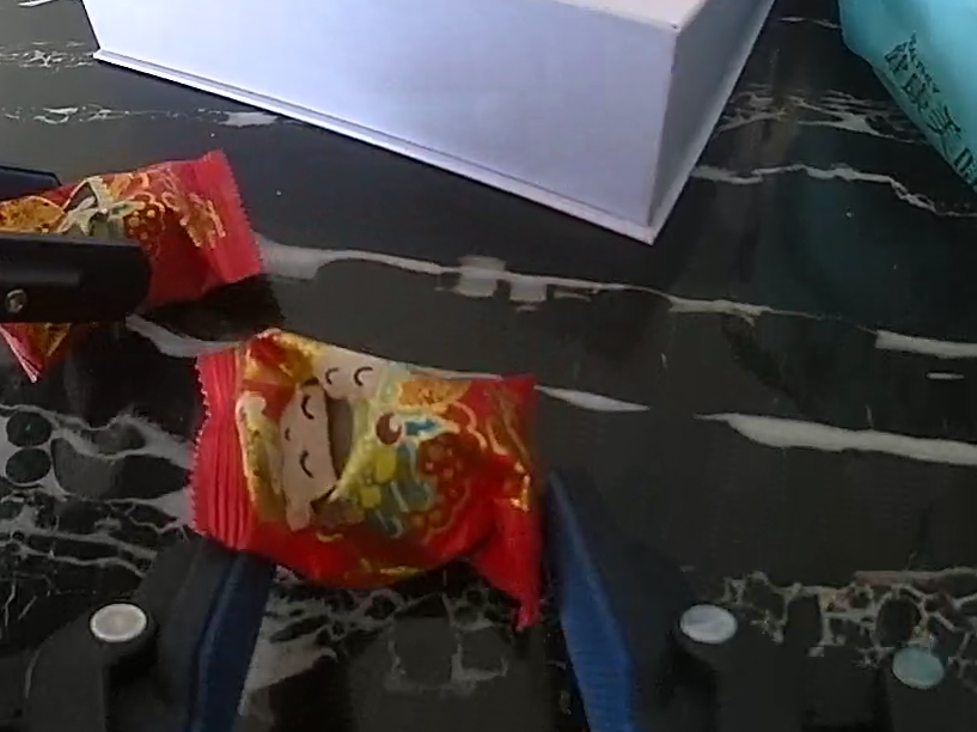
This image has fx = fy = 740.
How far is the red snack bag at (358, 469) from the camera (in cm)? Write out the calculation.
Physical size ≈ 5.2 cm
Endpoints: (198, 439), (537, 503)
Apparent size = sqrt((537 - 198)^2 + (503 - 439)^2) = 345 px
Depth = focal length * physical size / apparent size = 740 * 5.2 / 345 = 11.2 cm
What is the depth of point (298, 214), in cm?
19.4
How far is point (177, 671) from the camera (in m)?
0.069
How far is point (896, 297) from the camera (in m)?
0.154
